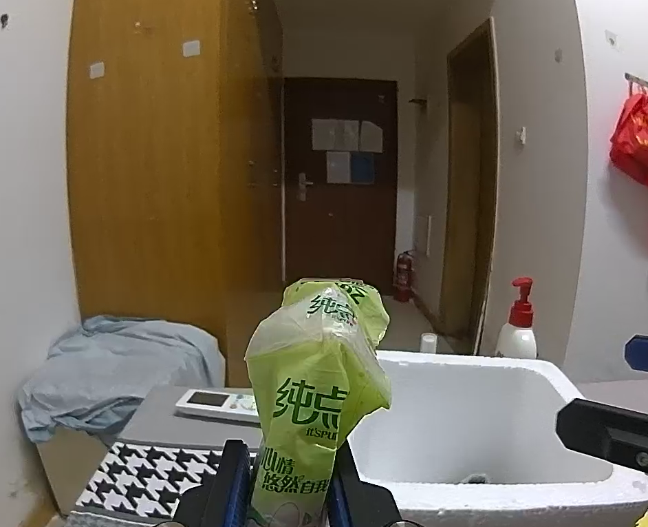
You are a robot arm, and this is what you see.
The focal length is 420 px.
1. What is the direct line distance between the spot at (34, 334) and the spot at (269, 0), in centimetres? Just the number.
260.2
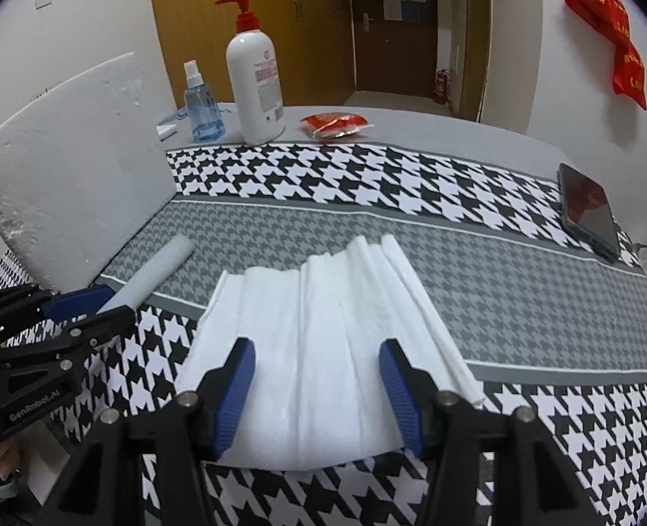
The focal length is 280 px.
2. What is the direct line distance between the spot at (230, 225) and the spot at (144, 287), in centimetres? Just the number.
8.4
